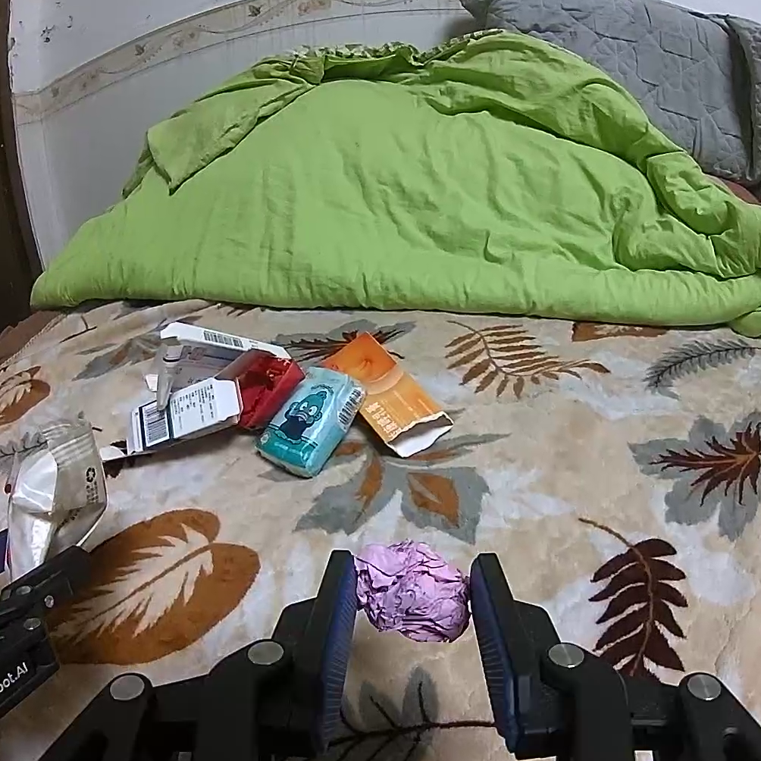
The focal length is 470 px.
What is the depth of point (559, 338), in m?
0.470
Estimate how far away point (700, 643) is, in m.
0.188
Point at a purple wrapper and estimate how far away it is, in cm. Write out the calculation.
Pixel: (408, 590)
Edges: (412, 541), (412, 639)
Span in pixels = 639 - 541 = 98 px
Physical span ~ 2.7 cm
Depth = focal length * physical span / span in pixels = 470 * 2.7 / 98 = 12.9 cm
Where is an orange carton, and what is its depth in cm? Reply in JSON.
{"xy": [399, 408], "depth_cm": 32.6}
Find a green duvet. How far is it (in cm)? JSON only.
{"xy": [483, 172], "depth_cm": 55.8}
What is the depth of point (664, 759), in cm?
6.0
